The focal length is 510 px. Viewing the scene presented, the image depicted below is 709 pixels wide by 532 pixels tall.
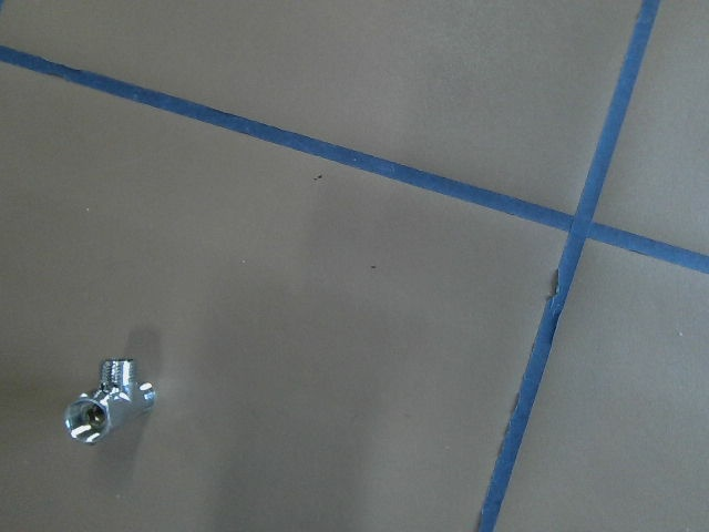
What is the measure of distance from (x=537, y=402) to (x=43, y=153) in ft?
1.135

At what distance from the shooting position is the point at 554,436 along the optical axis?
0.988 ft

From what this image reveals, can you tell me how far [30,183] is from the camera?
12.98 inches

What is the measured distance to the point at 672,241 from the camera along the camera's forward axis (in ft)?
0.987

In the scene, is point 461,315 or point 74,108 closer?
point 461,315

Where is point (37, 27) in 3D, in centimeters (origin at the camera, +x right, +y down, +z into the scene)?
(-20.9, -15.6, 33.4)

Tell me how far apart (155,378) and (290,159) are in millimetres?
160

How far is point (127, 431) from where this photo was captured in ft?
1.044

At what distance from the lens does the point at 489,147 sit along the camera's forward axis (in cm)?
31.0

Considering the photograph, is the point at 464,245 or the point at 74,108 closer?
the point at 464,245

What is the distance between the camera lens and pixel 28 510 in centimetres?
32.1

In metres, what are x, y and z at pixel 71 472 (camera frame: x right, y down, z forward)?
(-0.178, 0.130, 0.320)

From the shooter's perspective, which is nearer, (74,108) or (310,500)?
(310,500)

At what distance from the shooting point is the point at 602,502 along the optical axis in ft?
0.977

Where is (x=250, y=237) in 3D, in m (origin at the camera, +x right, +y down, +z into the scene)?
(-0.065, -0.017, 0.318)

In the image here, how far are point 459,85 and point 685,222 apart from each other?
0.512 feet

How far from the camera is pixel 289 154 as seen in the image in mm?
319

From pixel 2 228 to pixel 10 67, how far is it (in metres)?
0.107

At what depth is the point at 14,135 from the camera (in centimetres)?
33.2

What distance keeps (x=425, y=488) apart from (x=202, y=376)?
0.151 metres

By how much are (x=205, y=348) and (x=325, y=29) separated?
0.698 ft
